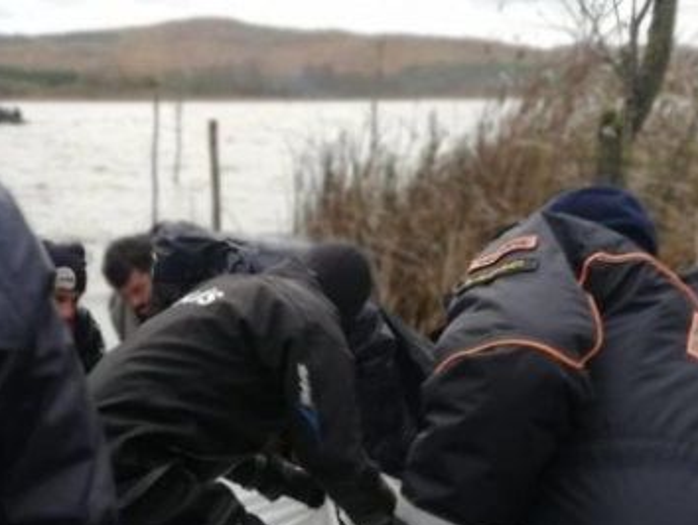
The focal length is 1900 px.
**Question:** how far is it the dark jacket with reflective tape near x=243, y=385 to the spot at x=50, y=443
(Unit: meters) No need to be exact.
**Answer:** about 2.02 m

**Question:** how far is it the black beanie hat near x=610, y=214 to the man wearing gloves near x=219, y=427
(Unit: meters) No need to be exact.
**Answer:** about 1.40 m

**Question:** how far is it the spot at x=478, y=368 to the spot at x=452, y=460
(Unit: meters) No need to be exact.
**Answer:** about 0.17 m

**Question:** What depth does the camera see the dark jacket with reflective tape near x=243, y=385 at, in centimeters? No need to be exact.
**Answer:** about 476 cm

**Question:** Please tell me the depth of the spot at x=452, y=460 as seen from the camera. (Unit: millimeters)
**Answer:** about 3358 mm

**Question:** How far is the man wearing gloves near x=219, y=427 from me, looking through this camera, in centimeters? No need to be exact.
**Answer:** about 479 cm

